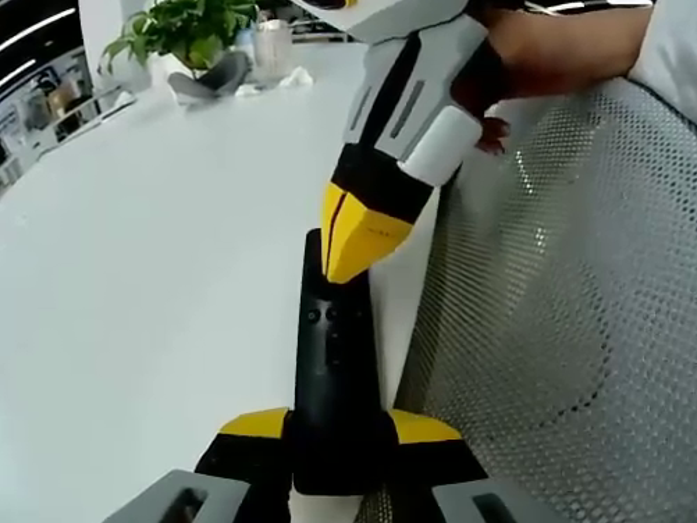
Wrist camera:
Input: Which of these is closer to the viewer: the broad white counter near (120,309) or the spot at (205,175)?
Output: It looks like the broad white counter near (120,309) is nearer.
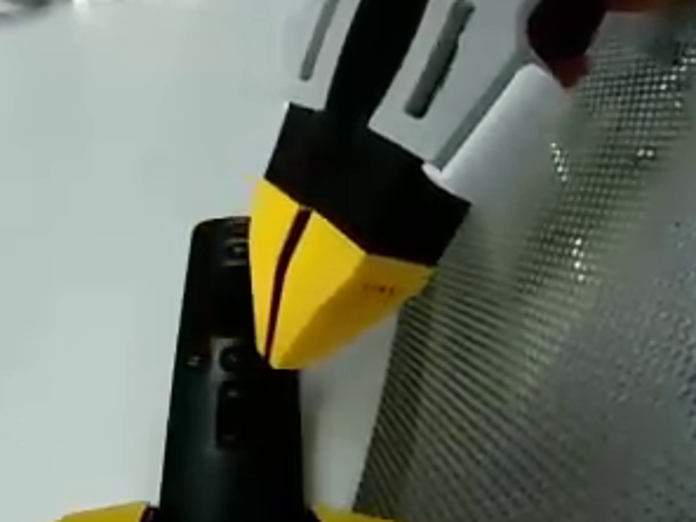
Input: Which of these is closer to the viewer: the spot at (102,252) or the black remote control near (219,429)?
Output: It looks like the black remote control near (219,429) is nearer.
